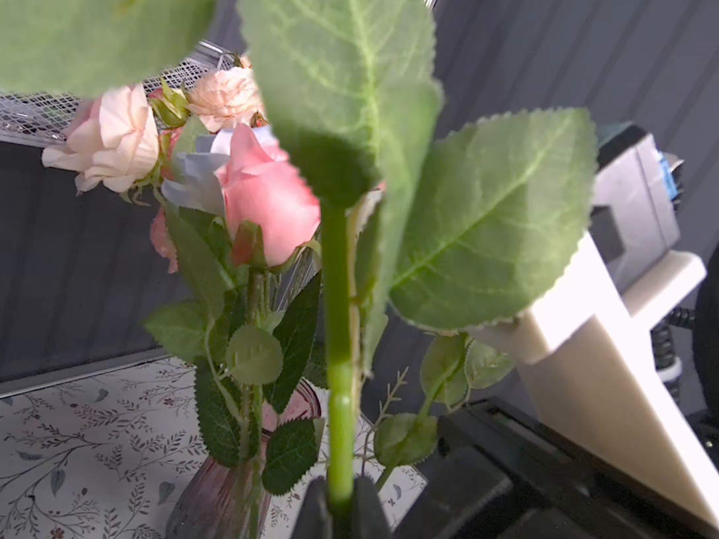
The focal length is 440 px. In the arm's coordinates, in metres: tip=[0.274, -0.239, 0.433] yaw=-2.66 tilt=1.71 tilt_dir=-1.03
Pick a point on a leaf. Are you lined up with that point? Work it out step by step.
Leaf: at (498, 222)
Where the gripper would land, going straight down: (335, 505)
Gap right in the picture ≈ 0.004 m
Gap up in the picture ≈ 0.000 m
Picture right, in the arm's axes = (cos(yaw), sin(yaw)) = (cos(-2.66), sin(-2.66)) = (-0.886, -0.463)
Picture up, in the arm's axes = (-sin(yaw), cos(yaw)) = (0.463, -0.886)
Move = gap right × picture right + gap up × picture up = 0.004 × (-0.886, -0.463) + 0.000 × (0.463, -0.886) = (-0.004, -0.002) m
Goal = tip + move = (0.274, -0.239) + (-0.004, -0.002) = (0.270, -0.241) m
Length of the move = √((-0.004)² + (-0.002)²) = 0.004 m
Lined up (within 0.02 m)? 0.004 < 0.02, so yes
